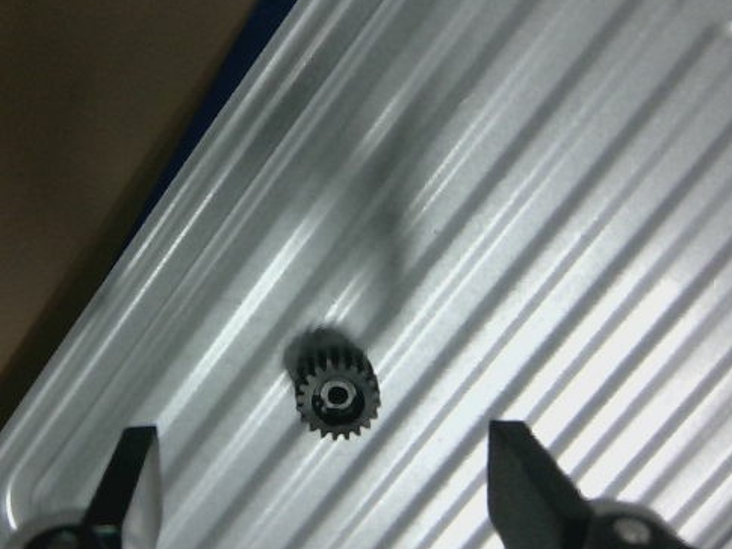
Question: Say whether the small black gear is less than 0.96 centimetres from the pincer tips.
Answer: No

